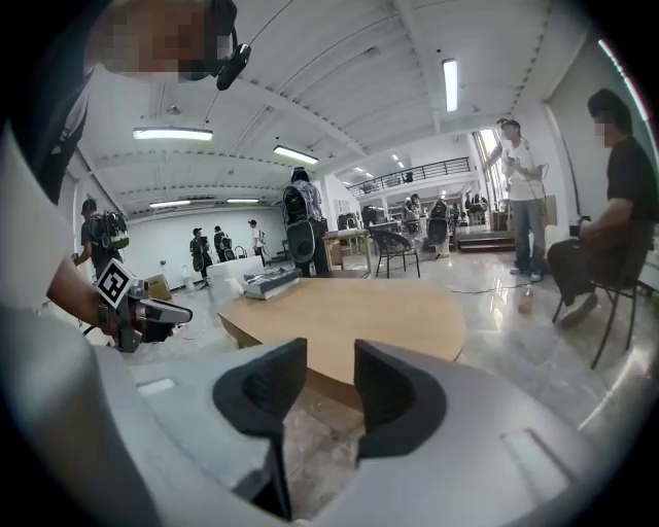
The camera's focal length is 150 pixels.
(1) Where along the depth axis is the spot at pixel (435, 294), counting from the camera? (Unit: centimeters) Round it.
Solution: 42 centimeters.
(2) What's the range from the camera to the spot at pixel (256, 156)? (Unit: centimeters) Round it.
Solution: Close to 312 centimeters.
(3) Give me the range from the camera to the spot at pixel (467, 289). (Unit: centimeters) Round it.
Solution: That's 121 centimeters.
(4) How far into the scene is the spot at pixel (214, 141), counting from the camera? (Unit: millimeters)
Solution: I'd say 2085 millimeters.
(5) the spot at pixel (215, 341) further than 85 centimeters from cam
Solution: Yes
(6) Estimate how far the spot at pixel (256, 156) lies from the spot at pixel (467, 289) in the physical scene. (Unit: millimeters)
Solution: approx 4603 millimeters
